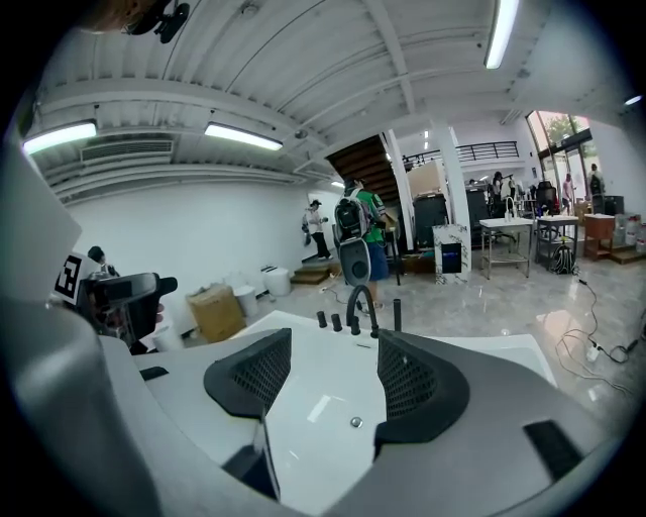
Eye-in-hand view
**Kindly provide the distance between the spot at pixel 246,278 and the spot at pixel 439,320. I need it in feet.**
10.6 ft.

**Distance of the spot at pixel 438,327 from the lens, in feet?**
4.0 ft.

**The spot at pixel 411,301 is less than 3.9 ft from camera, true? True or false?**
False.

**Quick one: depth of the spot at pixel 439,320, in feet?**
4.3 ft.

**Does the spot at pixel 246,278 sit beyond the 14 ft mark from the camera? True or false?**
False.

**What's the camera depth reading for the spot at pixel 312,214, in feet?**
14.3 ft.

**Range to the spot at pixel 310,164, in feet?**
11.4 ft.

**Could you estimate how far the spot at pixel 251,215 is from the camera, in feet?**
10.1 ft.

